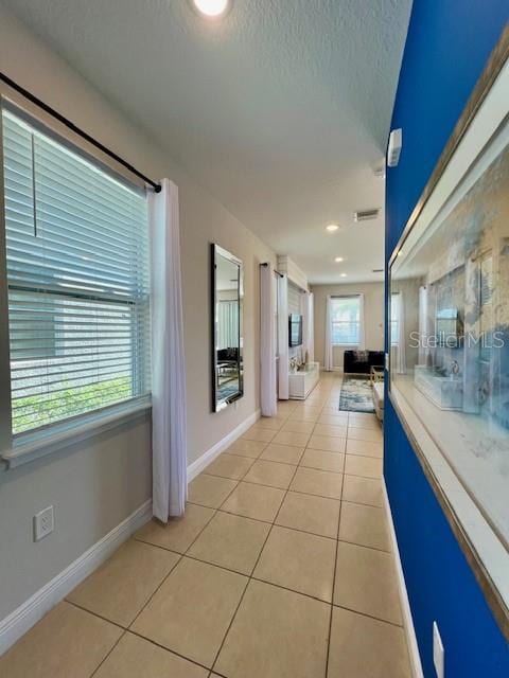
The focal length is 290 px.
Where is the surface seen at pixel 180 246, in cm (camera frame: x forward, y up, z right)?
(231, 74, -58)

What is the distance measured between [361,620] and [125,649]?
1.00 meters

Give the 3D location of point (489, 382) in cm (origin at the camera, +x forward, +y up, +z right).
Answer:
(52, -8, 42)

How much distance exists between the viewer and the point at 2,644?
45.8 inches

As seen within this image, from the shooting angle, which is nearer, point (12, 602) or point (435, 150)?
point (435, 150)

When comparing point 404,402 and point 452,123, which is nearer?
point 452,123

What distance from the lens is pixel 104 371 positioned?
5.52ft

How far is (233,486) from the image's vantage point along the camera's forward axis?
237 cm

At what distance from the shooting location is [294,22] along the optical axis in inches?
48.9

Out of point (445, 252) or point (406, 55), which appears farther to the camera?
point (406, 55)

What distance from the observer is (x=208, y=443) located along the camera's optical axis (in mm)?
2771

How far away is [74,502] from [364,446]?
2733 millimetres

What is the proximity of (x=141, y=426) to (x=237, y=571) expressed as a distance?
991 millimetres

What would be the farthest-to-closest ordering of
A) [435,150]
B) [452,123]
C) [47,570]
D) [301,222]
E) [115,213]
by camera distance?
[301,222] → [115,213] → [47,570] → [435,150] → [452,123]

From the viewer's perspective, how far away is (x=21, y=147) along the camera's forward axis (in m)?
1.26

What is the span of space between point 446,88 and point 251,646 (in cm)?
204

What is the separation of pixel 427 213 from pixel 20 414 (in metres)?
1.76

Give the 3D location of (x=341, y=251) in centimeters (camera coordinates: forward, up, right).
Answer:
(488, 146, 146)

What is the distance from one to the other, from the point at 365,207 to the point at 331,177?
2.53ft

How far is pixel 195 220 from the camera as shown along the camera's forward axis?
99.7 inches

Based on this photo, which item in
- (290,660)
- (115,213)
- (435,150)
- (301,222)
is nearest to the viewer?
(435,150)

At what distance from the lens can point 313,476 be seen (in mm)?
2537

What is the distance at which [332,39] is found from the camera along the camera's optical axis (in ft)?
4.33
